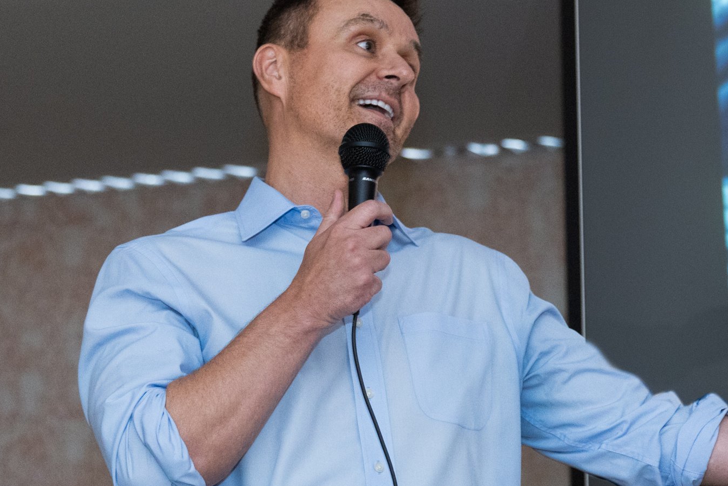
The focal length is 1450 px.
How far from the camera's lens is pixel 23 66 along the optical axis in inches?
165

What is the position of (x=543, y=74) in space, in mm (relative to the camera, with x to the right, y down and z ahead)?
(543, -510, 4402)

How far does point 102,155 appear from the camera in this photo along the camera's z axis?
5.49 meters

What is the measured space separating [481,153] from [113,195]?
1.52 m

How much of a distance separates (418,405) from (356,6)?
553 mm

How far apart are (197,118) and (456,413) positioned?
3.29 m

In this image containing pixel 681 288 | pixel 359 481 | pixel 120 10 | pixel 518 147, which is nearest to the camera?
pixel 359 481

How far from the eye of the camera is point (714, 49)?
9.70 ft

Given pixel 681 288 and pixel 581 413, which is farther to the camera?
pixel 681 288

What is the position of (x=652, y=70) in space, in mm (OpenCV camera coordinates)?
(598, -360, 2994)

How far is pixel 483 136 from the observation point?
536 centimetres

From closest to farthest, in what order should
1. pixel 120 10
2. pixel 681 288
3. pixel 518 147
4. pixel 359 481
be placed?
pixel 359 481
pixel 681 288
pixel 120 10
pixel 518 147

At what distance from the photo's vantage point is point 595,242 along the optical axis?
2940 millimetres

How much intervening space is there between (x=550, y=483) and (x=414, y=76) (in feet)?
11.3

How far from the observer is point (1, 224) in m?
6.15

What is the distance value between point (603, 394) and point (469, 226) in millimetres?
3615

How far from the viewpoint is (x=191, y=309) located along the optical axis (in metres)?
1.79

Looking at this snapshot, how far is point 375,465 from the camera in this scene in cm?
172

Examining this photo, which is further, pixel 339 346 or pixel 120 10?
pixel 120 10

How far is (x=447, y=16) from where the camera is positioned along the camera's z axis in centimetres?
379

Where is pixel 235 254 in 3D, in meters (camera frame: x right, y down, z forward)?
(-0.16, 0.02, 1.87)

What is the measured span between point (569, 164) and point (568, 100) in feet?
0.48

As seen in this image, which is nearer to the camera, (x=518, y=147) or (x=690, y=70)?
(x=690, y=70)
